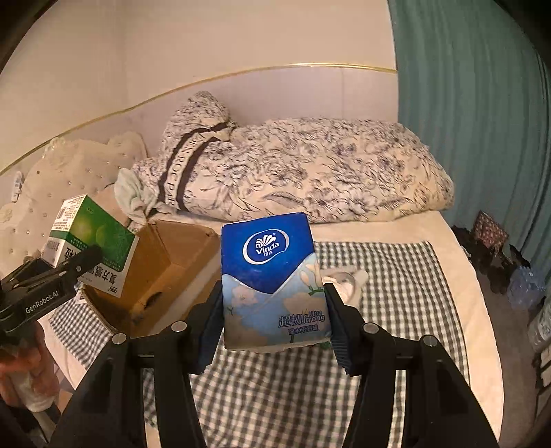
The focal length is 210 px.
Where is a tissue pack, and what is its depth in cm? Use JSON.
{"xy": [272, 288], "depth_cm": 10.1}
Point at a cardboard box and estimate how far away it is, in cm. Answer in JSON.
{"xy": [173, 252], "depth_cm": 52.9}
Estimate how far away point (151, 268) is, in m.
0.50
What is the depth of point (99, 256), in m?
0.15
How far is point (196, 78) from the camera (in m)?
1.12
